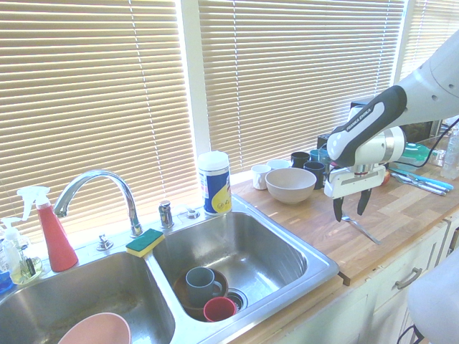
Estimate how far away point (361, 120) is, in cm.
57.4
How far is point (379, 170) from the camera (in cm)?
82.2
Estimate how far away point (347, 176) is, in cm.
78.5
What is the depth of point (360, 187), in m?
0.821
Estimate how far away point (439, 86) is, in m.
0.441
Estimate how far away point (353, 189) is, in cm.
81.3
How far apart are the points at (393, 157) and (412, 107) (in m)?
0.201
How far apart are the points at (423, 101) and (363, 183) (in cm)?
39.1
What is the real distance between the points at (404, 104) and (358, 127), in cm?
10.7
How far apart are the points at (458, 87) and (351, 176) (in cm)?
39.7
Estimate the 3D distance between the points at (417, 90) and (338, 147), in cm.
20.6
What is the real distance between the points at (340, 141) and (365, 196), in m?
0.305
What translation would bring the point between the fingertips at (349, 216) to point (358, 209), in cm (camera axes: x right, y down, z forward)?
3.3, -2.1, 1.4
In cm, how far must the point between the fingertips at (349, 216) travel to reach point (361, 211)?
4.2
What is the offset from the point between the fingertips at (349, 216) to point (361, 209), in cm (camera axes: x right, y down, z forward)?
3.8, -2.3, -0.1
